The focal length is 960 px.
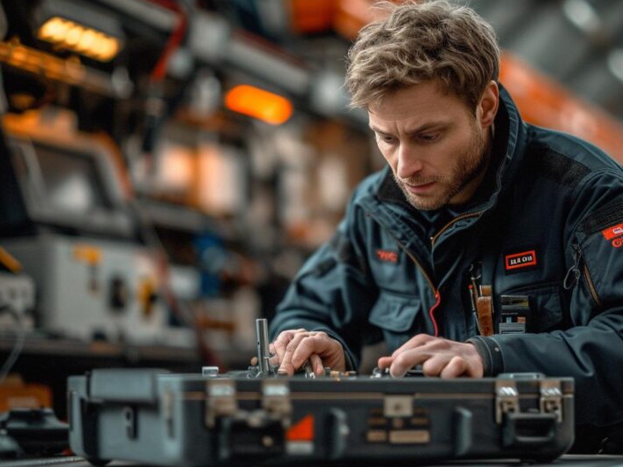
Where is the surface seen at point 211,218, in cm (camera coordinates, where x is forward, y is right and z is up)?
(610, -63, 9)

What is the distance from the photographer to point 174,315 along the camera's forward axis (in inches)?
191

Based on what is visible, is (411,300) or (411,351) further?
(411,300)

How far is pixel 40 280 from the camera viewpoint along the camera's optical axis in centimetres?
384

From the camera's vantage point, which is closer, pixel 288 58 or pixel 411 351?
pixel 411 351

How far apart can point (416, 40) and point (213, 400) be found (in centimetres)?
101

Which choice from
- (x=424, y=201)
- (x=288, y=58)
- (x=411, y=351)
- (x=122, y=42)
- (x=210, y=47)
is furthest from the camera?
(x=288, y=58)

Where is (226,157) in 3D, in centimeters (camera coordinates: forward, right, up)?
(650, -57, 51)

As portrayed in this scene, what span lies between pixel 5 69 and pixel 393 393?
2.73 metres

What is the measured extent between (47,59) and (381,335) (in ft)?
6.87

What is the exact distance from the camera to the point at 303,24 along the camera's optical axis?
6.58 m

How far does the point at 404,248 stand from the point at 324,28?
4.52 meters

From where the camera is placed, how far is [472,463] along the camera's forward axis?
166 cm

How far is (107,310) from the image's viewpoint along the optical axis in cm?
417

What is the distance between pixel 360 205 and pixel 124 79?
2.68m

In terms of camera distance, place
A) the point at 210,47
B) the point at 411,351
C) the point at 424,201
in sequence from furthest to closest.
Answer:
the point at 210,47 → the point at 424,201 → the point at 411,351

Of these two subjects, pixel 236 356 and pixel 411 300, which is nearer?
pixel 411 300

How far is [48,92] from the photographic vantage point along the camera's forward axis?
154 inches

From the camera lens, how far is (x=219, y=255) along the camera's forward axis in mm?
6098

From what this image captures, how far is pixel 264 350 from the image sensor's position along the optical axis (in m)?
1.77

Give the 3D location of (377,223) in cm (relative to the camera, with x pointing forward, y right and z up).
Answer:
(243, 17, 3)

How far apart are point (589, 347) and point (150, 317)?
300cm

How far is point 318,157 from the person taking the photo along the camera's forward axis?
741 cm
